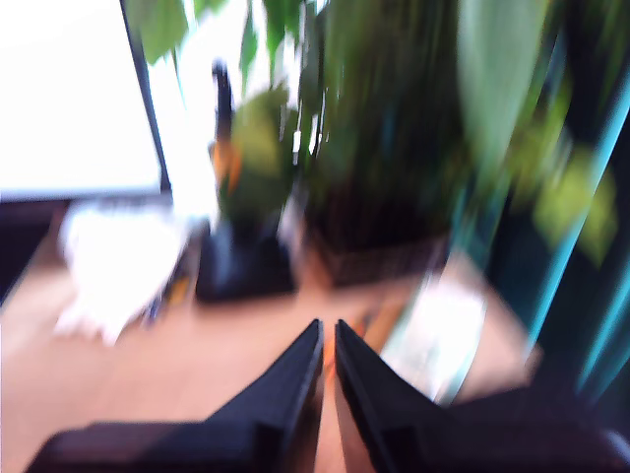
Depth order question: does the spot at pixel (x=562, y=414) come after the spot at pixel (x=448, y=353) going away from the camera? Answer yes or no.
no

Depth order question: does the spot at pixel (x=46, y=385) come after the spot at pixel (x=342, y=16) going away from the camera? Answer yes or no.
yes

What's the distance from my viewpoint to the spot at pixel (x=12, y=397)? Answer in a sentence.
The spot at pixel (x=12, y=397) appears at a camera distance of 13.9 inches.

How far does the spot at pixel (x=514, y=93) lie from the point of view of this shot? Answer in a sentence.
In camera coordinates, the spot at pixel (x=514, y=93) has a depth of 12.4 inches.

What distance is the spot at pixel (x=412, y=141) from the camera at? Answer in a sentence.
Seen from the camera, the spot at pixel (x=412, y=141) lies at a depth of 14.2 inches.

